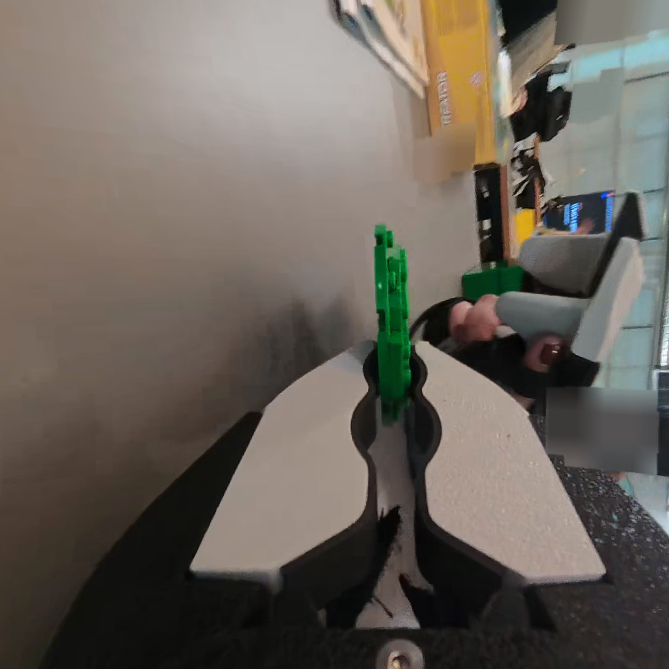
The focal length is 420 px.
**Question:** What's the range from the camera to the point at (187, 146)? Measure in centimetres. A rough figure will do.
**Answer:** 13 centimetres.

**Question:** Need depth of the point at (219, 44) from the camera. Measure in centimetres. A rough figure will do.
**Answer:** 14 centimetres.

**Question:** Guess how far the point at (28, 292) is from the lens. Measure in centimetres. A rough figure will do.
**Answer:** 9 centimetres.

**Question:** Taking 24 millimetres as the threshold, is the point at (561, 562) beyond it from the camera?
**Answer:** Yes.

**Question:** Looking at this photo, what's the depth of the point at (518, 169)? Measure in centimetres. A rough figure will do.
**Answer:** 200 centimetres.

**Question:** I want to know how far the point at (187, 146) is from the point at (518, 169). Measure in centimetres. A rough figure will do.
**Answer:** 222 centimetres.

